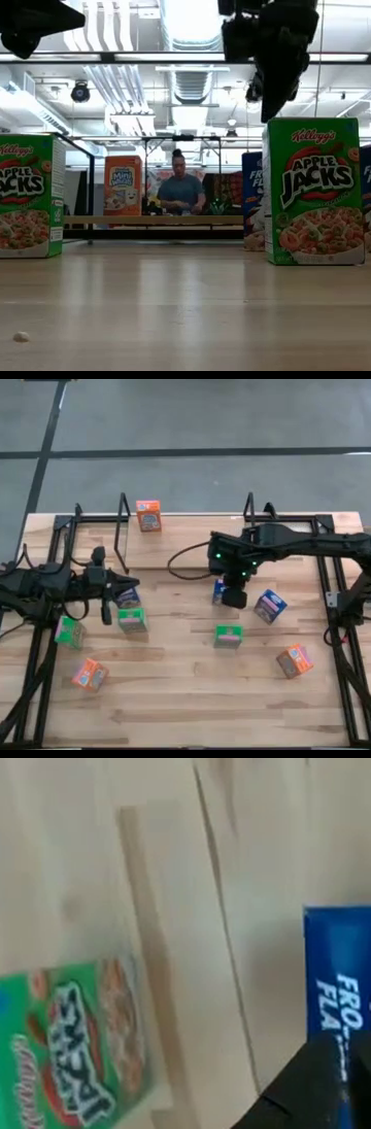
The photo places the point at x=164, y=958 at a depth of 28.1 centimeters.
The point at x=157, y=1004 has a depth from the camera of 28.3 centimeters.
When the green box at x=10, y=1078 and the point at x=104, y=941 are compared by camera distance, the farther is the point at x=104, y=941.
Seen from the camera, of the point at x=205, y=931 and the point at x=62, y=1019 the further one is the point at x=205, y=931.
